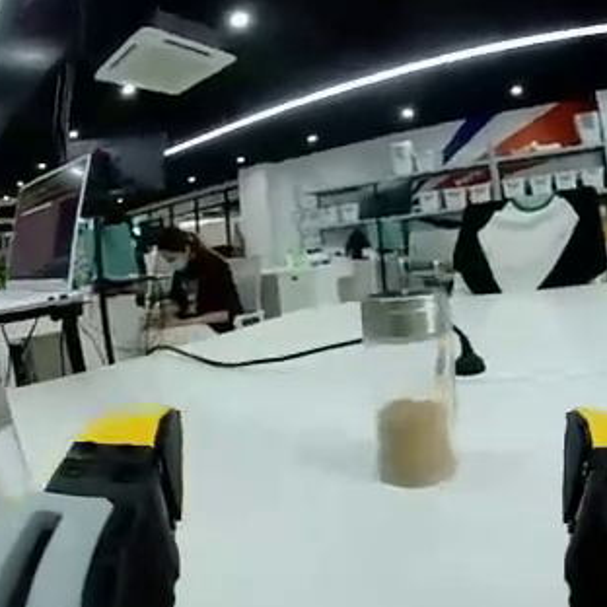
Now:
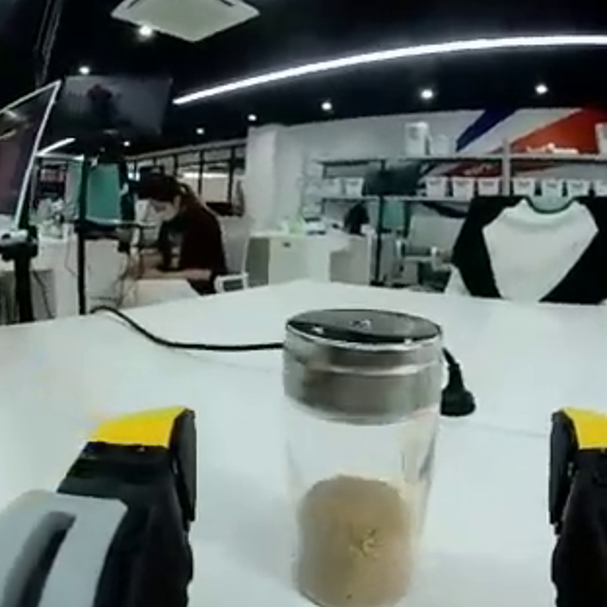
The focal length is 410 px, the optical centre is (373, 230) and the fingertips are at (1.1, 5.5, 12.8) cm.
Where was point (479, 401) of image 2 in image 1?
[488, 363]
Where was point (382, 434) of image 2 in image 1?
[421, 349]
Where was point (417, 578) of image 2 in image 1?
[455, 467]
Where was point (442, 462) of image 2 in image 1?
[463, 402]
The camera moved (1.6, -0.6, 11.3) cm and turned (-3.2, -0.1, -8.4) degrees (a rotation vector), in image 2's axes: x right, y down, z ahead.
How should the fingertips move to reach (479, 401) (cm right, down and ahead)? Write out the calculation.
Same point in image 1: (488, 363)
Lens distortion: large, but it has little effect on this depth
Corrected for the turn = (488, 363) rotated by (3.2, 0.1, 8.4) degrees = (468, 353)
Disparity in y = 353 − 401 = -48 px
Pixels from centre = 353 − 230 = 123 px
Depth = (focal length × move down − pixels from centre × move ahead) ÷ disparity = (410 × (-0.6) − 123 × 11.3) ÷ (-48) = (-246 − 1389.9) ÷ (-48) = -1635.9 ÷ (-48) = 34.1 cm
Right of the camera ≈ 9.7 cm
Down from the camera ≈ 15.7 cm
Offset = (right, down, depth) − fingertips = (9.7, 15.7, 34.1) − (1.1, 5.5, 12.8) = (8.6, 10.2, 21.3) cm
Would the fingertips close on that exact spot? no
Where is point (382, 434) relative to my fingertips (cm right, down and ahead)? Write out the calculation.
Same point in image 1: (421, 349)
Lens distortion: too large to triangulate
Estimated depth ≈ 11.2 cm
Right of the camera ≈ 0.3 cm
Down from the camera ≈ 6.1 cm
Offset = (right, down, depth) − fingertips = (0.3, 6.1, 11.2) − (1.1, 5.5, 12.8) = (-0.8, 0.6, -1.6) cm
Would the fingertips close on that exact spot? yes
